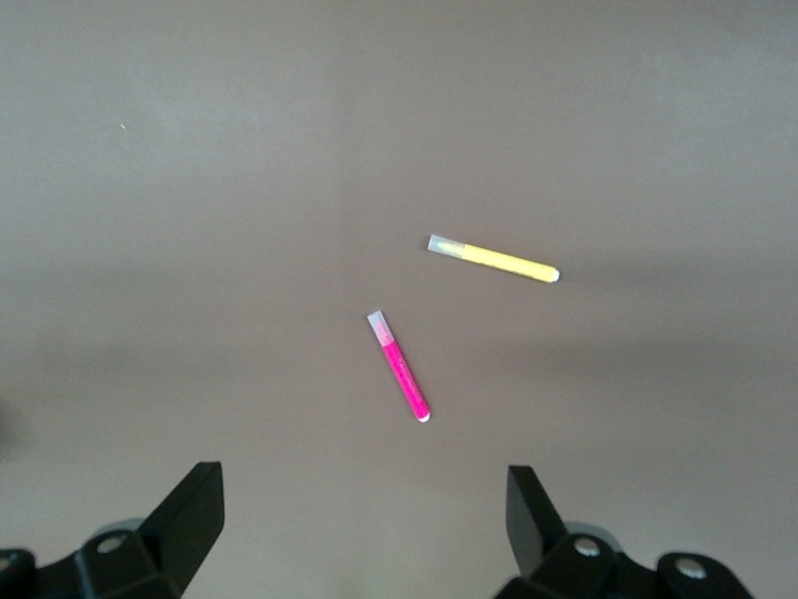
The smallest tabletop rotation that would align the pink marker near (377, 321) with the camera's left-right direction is 64°.
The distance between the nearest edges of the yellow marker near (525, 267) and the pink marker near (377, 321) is 82 millimeters.
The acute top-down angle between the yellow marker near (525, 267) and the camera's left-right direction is 14°.
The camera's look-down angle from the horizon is 74°.
